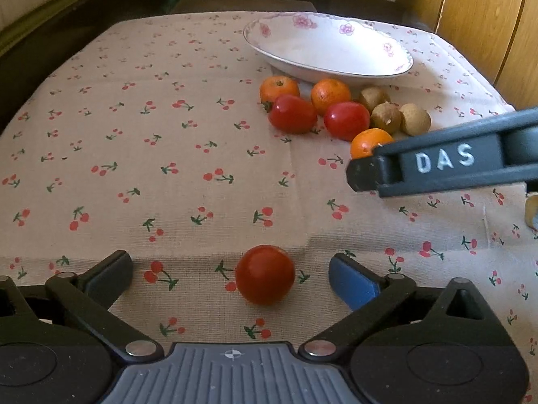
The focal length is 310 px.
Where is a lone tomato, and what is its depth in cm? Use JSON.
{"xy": [265, 274], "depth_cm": 13.1}
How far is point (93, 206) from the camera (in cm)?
17.9
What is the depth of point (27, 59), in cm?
26.9
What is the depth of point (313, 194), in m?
0.187
